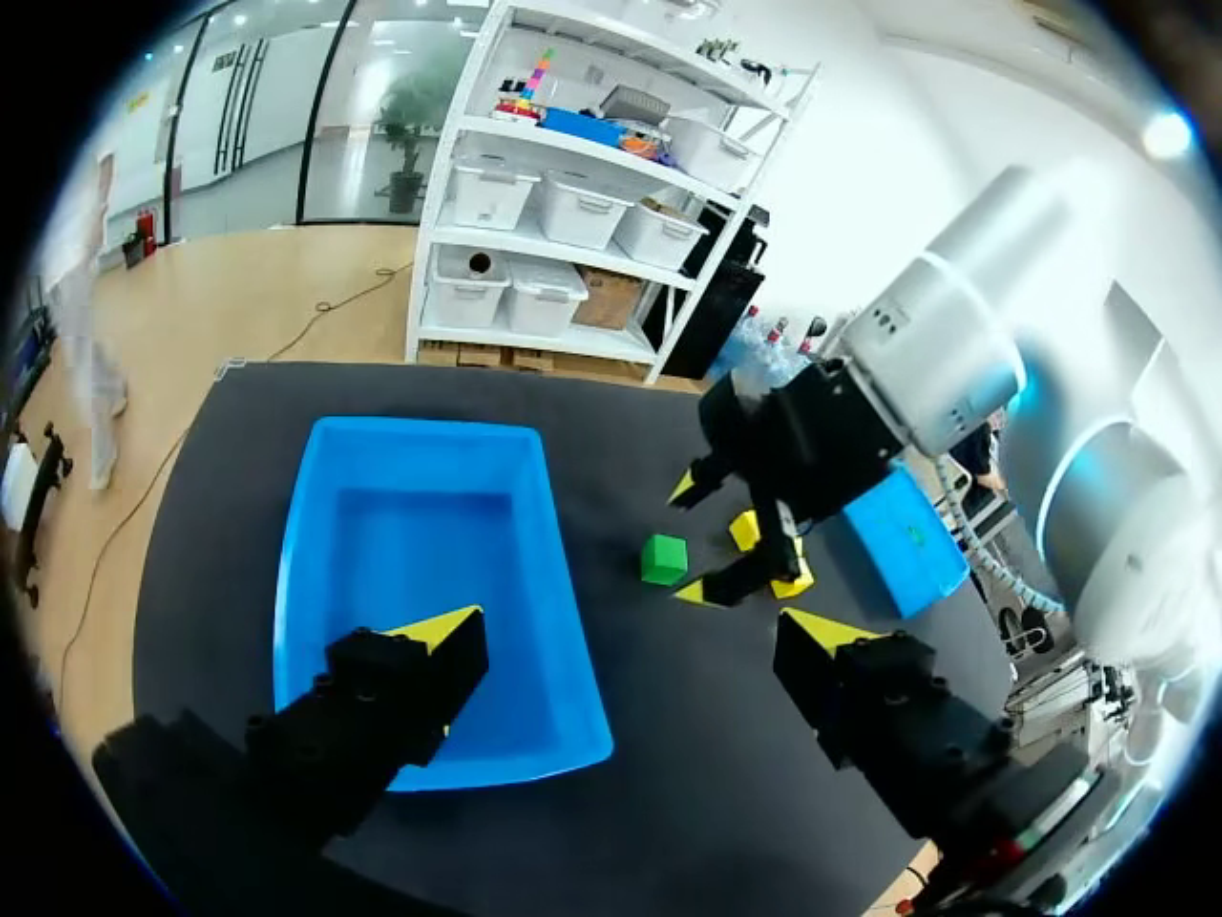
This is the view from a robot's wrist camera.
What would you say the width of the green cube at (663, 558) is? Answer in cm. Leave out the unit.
3.9
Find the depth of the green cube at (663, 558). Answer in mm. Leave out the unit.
316
